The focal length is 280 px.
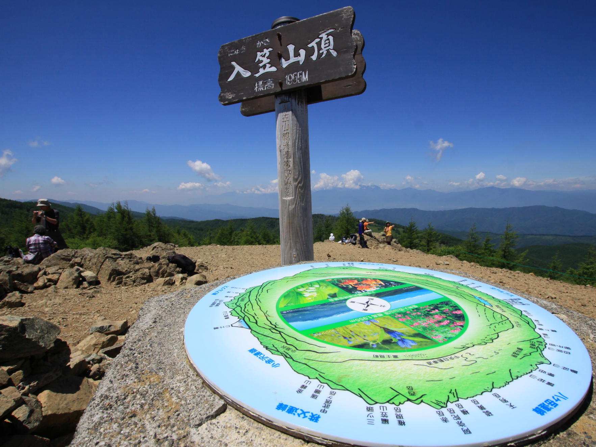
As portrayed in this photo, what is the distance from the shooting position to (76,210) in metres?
34.1

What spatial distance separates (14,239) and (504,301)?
3623 centimetres

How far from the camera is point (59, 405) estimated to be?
2.29 meters

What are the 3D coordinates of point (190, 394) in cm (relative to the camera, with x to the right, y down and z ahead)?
(-65, 105, 175)

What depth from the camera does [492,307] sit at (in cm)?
253

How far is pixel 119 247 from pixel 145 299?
17845 mm

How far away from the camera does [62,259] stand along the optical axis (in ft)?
20.3

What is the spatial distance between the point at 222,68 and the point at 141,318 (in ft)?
13.0

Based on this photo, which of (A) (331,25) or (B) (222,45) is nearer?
(A) (331,25)

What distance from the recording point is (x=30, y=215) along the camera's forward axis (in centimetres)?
5619

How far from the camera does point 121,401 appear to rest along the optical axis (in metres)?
1.76

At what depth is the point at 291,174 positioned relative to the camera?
174 inches

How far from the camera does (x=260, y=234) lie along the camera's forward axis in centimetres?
4294

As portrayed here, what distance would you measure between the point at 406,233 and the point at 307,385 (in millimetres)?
40417

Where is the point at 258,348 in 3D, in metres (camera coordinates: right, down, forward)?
(-0.26, 0.87, 1.97)

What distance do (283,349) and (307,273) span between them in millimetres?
1718

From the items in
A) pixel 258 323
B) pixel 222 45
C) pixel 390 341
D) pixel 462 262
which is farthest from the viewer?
pixel 462 262

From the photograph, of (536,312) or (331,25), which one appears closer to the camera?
(536,312)

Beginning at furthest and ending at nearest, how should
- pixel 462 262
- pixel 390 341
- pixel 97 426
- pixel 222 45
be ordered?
pixel 462 262 → pixel 222 45 → pixel 390 341 → pixel 97 426

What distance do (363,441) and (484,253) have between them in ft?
135

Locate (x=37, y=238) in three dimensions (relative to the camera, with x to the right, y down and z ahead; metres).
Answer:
(-5.63, 0.32, 6.40)

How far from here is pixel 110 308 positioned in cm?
459

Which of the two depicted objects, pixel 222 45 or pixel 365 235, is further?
pixel 365 235
